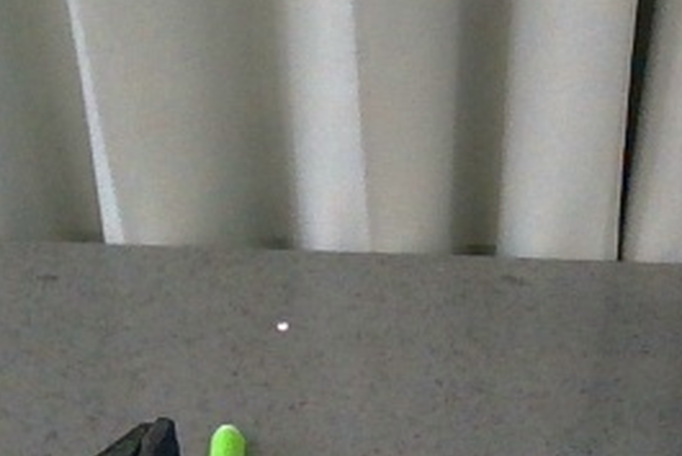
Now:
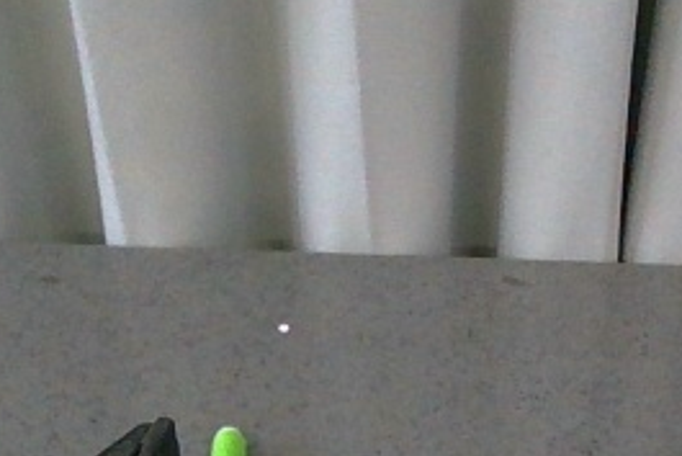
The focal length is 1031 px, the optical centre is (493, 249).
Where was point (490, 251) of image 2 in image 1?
[489, 249]
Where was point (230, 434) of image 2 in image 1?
[228, 432]
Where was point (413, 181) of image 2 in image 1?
[412, 180]
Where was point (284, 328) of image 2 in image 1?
[282, 326]
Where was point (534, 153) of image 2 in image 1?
[533, 151]
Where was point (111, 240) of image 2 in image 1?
[110, 238]
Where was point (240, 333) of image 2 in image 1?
[239, 331]
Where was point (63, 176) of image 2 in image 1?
[61, 175]
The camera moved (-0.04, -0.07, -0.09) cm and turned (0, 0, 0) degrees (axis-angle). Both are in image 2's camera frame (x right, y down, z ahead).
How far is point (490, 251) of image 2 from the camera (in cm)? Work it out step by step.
In image 1: (489, 249)
Lens distortion: small
Without the rotation = (489, 249) rotated by (0, 0, 0) degrees = (489, 249)
Parallax in y = 249 - 251 = -2 px, too small to triangulate
Depth by eye: about 69.6 cm
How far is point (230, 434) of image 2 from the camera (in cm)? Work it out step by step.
In image 1: (228, 432)
Lens distortion: small
Without the rotation = (228, 432) rotated by (0, 0, 0) degrees = (228, 432)
Parallax in x = 228 - 230 = -2 px, too small to triangulate
Depth by eye: about 49.0 cm
